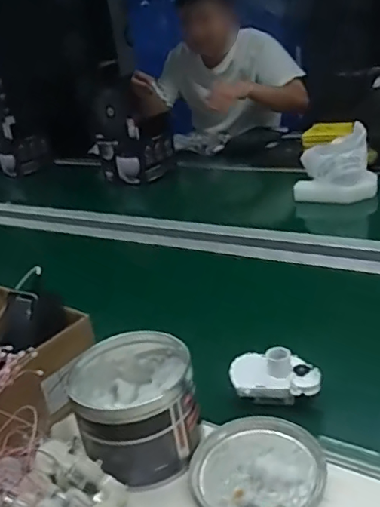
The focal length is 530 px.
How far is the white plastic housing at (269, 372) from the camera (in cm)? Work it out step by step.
Opposite edges: (233, 386), (318, 367)
Physical size: about 10.2 cm
Size in pixels = sqrt((318 - 233)^2 + (386 - 367)^2) = 87 px
Distance from the camera = focal length * physical size / size in pixels = 530 * 10.2 / 87 = 62.1 cm
